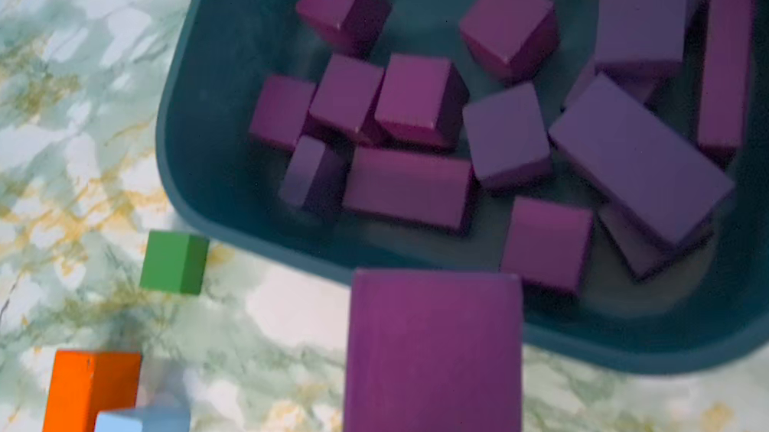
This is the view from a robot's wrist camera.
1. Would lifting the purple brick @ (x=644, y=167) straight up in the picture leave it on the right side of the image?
yes
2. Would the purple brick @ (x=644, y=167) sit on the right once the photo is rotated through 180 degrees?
no
